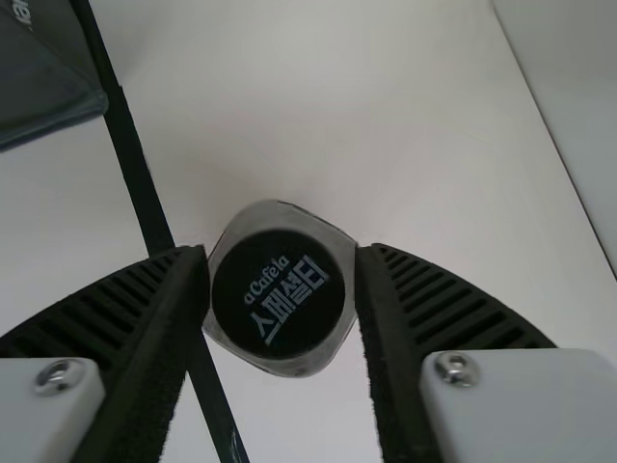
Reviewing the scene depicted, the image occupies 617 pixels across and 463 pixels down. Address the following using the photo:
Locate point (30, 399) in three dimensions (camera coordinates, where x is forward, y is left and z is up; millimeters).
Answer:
(57, 43, -26)

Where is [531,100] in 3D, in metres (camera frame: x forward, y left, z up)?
(0.297, -0.176, 0.103)

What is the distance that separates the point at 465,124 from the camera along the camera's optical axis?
0.957 feet

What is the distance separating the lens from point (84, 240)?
0.879 ft

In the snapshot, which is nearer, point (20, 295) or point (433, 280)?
point (433, 280)

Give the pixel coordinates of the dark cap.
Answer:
[279, 290]

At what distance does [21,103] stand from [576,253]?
40.4 centimetres

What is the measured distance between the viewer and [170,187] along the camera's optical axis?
0.902ft

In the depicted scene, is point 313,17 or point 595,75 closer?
point 595,75

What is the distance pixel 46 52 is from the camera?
0.701ft

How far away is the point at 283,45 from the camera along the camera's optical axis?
0.29m

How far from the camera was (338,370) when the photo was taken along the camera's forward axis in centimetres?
26.6

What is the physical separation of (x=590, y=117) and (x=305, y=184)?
0.691ft

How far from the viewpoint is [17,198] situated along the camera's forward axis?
0.883ft

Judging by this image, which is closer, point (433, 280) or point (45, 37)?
point (433, 280)

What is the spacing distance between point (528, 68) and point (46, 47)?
334 mm

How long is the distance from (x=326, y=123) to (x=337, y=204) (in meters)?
0.06

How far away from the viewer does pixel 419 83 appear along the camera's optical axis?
0.964ft
